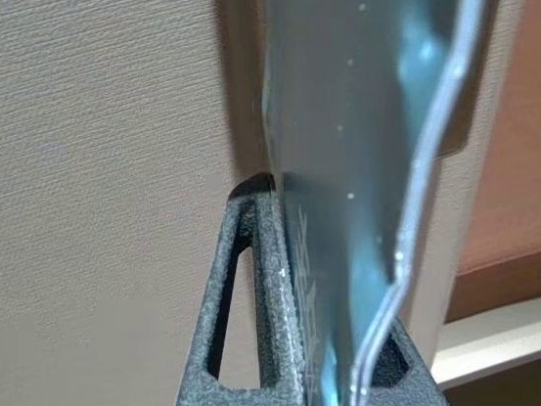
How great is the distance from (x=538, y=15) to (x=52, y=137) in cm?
87.3

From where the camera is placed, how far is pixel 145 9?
0.533 feet

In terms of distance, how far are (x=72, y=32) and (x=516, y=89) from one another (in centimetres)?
71.8

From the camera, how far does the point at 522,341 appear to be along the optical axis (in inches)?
25.83

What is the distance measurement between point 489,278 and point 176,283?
18.16 inches

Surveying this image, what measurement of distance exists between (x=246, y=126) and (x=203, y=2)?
0.143 ft

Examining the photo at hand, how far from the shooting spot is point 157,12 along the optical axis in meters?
0.164

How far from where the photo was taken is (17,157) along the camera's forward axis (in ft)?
0.576

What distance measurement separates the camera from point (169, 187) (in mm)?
204

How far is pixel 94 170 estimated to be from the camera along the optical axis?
0.189 meters

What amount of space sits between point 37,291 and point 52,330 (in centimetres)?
2.3

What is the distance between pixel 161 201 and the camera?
20.7cm

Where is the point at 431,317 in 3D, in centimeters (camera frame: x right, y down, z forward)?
(8.1, 5.8, 32.6)

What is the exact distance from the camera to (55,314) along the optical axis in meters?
0.222

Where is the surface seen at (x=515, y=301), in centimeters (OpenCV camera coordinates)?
(24.8, 10.2, 66.5)

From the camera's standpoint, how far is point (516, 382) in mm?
1017

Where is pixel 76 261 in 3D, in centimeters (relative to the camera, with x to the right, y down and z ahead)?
(-6.5, 2.0, 21.0)

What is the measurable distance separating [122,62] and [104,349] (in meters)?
0.124
